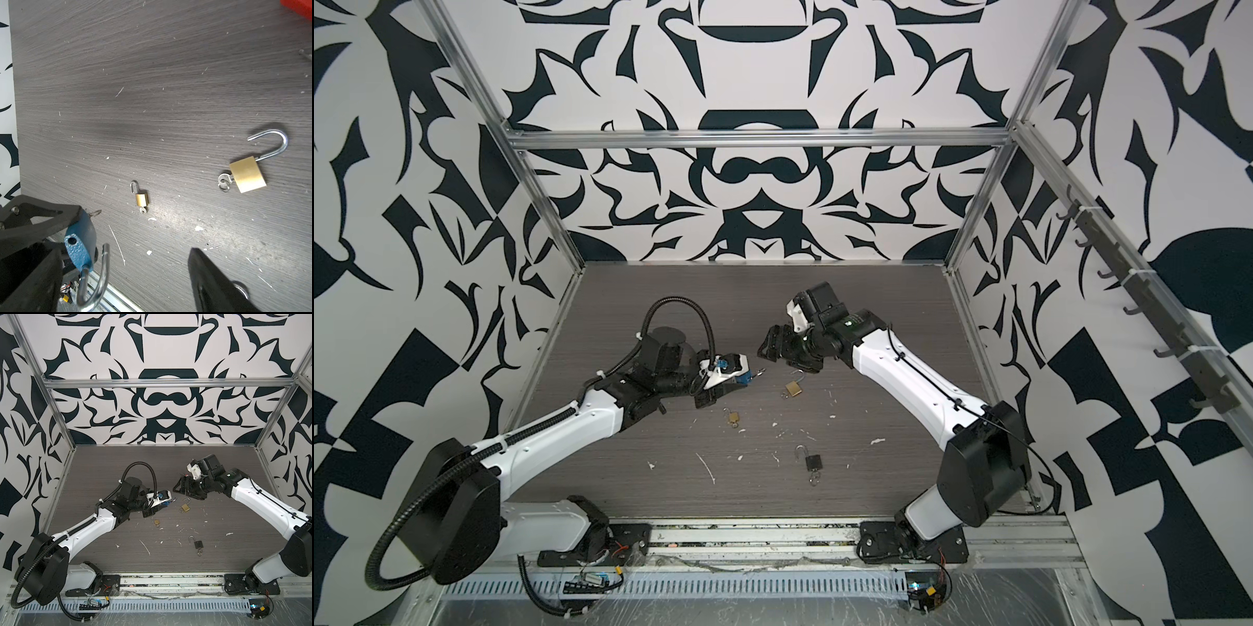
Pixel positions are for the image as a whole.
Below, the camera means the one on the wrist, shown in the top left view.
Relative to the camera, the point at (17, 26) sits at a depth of 437 mm.
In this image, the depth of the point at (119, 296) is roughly 357 mm.
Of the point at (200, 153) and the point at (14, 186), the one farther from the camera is the point at (14, 186).
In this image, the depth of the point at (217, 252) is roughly 259 mm.
